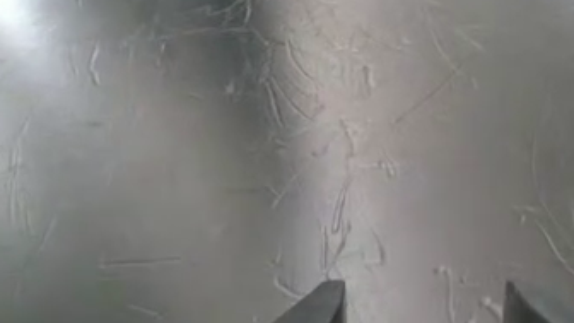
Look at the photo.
How far is the spot at pixel [438, 134] located from the spot at pixel [270, 62]?
[A] 8.4cm [B] 20.5cm [C] 13.1cm
[A] 8.4cm
How far off is the spot at pixel [426, 315] from whoever took this picture?
[A] 14.4cm [B] 28.4cm
[A] 14.4cm
Which sits further from the lens, the spot at pixel [154, 190] or the spot at pixel [134, 79]?
[A] the spot at pixel [154, 190] [B] the spot at pixel [134, 79]
[B] the spot at pixel [134, 79]
i need the depth for the spot at pixel [323, 183]
[A] 30.1cm [B] 18.5cm
[B] 18.5cm
the depth at the spot at pixel [417, 135]?
[A] 18.5cm [B] 30.5cm
[A] 18.5cm
